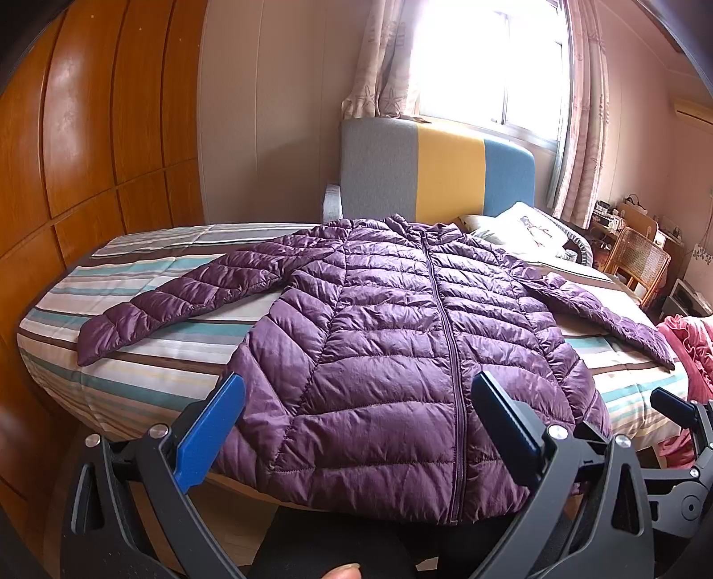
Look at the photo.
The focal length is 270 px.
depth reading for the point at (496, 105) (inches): 49
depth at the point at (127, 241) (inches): 24
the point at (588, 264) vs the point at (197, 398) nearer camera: point at (197, 398)
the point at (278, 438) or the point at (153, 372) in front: point at (278, 438)
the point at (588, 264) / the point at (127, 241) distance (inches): 71
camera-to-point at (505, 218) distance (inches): 39
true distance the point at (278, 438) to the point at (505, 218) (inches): 45
